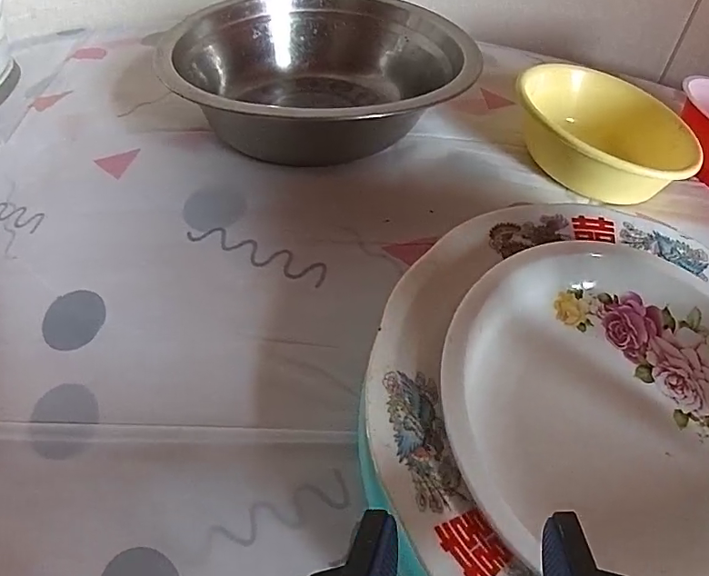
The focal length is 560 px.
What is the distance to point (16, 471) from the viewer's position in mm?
171

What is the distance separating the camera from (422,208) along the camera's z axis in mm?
271

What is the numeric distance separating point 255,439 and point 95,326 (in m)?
0.087

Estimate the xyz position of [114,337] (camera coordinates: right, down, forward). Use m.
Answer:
(-0.098, 0.016, 0.211)

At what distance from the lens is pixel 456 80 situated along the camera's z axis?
26.3 centimetres

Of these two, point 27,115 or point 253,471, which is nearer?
point 253,471

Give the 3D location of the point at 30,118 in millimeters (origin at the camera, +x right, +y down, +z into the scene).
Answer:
(-219, -119, 317)

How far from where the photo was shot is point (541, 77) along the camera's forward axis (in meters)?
0.307

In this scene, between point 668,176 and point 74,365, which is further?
point 668,176

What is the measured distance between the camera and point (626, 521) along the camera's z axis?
157 mm

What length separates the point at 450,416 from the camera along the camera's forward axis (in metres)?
0.157

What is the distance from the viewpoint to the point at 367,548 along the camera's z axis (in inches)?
3.81

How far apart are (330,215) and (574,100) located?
7.10 inches

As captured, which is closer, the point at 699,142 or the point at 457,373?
the point at 457,373

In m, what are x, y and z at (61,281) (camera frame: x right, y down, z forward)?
(-0.134, -0.008, 0.229)

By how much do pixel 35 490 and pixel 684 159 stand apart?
1.165ft

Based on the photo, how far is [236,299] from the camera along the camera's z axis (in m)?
0.227

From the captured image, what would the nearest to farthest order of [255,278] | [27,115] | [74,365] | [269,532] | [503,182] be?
[269,532] < [74,365] < [255,278] < [503,182] < [27,115]

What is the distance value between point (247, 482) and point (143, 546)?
4.2cm

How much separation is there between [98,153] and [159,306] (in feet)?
0.419

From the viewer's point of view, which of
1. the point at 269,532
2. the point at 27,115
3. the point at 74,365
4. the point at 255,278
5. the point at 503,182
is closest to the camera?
the point at 269,532

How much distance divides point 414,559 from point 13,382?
171 mm

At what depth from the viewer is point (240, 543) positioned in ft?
0.530
